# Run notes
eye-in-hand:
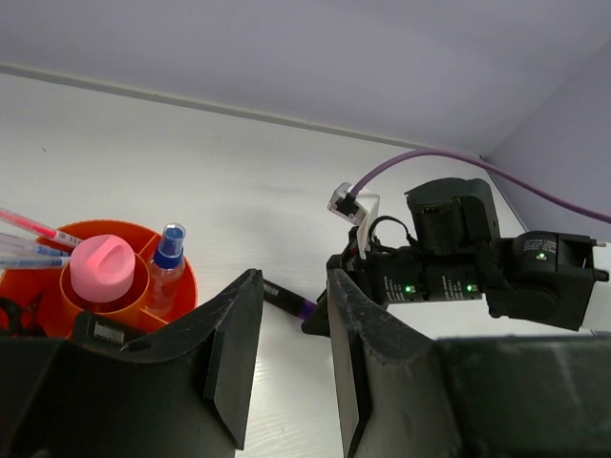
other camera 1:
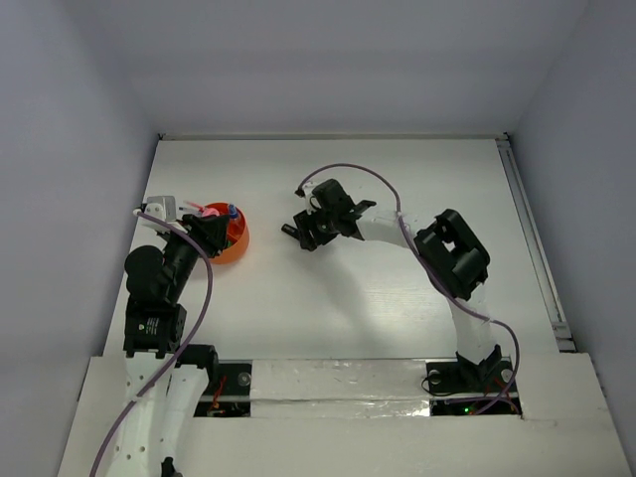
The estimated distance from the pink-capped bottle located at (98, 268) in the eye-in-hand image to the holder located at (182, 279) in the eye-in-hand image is 111 mm.
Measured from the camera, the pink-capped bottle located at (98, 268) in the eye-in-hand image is 254 mm away.
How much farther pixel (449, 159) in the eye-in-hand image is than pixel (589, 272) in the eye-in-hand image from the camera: 610 mm.
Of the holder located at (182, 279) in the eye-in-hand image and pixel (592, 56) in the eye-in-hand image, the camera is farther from pixel (592, 56) in the eye-in-hand image.
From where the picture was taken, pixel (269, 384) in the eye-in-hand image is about 410 mm away.
